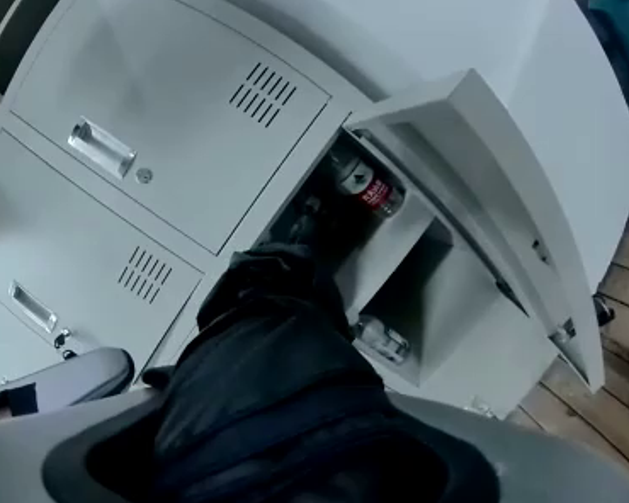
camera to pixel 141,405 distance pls 7.0 cm.
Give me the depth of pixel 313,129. 31.3 cm.
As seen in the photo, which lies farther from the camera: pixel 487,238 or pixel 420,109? Pixel 487,238.
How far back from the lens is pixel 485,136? 11.5 cm.
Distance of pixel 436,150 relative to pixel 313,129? 17.9 cm.
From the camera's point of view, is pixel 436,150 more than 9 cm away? Yes.
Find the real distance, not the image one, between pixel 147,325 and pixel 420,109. 40.0 cm.
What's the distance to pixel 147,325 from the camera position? 31.7 cm.
